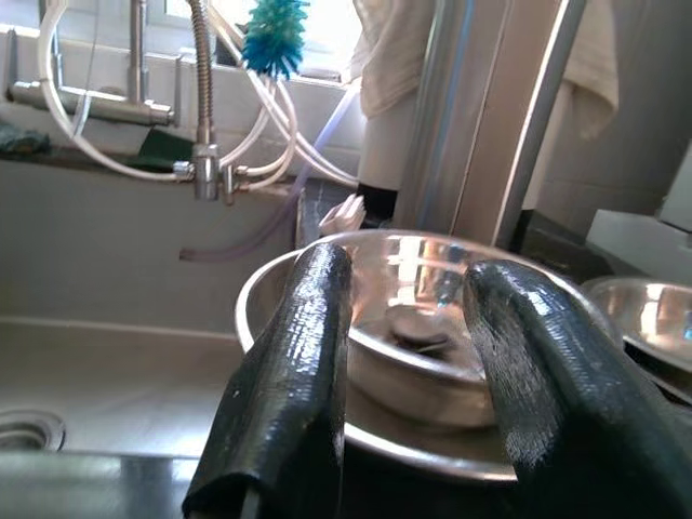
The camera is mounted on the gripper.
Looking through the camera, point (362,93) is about 43.5 cm away.
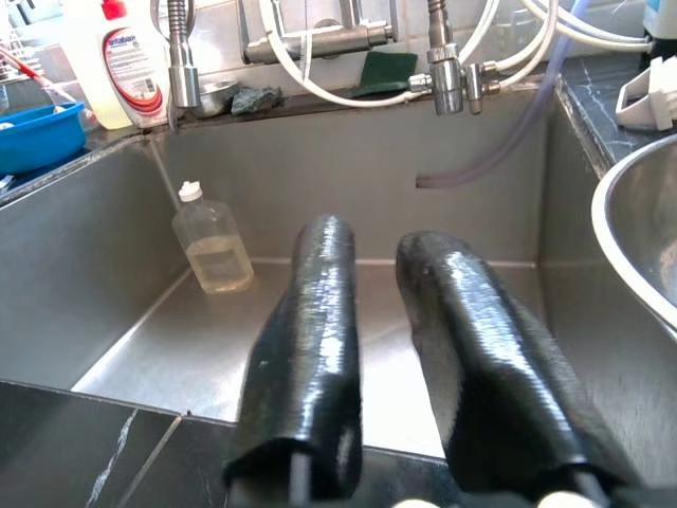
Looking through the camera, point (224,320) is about 56.2 cm away.
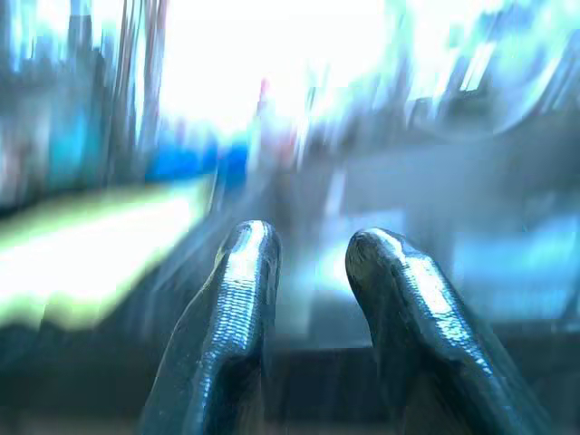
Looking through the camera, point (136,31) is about 59.3 cm away.
